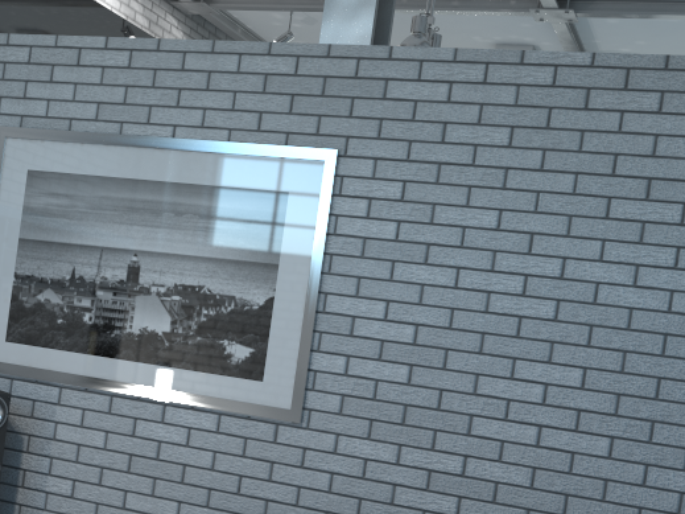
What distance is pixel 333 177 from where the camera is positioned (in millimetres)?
4330

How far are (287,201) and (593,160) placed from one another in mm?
1093

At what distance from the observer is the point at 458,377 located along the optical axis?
13.6 feet

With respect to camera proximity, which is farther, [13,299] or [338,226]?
[13,299]

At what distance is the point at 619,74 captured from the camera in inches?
161

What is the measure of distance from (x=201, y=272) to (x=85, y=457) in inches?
34.8

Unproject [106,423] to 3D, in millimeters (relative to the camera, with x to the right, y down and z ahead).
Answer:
(-931, 655, 4531)

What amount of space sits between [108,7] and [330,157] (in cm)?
475

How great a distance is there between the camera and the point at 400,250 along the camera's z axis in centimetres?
425

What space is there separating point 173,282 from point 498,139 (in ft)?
4.33

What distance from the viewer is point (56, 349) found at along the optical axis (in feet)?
15.1

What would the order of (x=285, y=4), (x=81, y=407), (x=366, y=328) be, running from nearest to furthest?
(x=366, y=328) < (x=81, y=407) < (x=285, y=4)

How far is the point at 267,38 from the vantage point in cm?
1068

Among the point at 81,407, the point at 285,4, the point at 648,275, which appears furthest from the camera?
the point at 285,4

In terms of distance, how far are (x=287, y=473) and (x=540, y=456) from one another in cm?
92

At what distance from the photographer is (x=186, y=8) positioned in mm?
9458

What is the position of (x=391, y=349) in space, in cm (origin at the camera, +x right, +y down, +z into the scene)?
(17, 33, 421)

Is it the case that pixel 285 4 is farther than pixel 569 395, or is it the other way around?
pixel 285 4

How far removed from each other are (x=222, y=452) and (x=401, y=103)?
1.44 meters

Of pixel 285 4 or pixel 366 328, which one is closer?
pixel 366 328

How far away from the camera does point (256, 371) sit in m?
4.35

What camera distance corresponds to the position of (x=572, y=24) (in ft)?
29.9

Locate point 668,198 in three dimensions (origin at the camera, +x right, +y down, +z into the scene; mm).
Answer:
(1062, -184, 3994)
